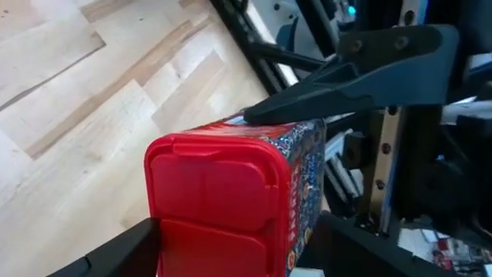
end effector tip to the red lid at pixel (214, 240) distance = 0.7 in.
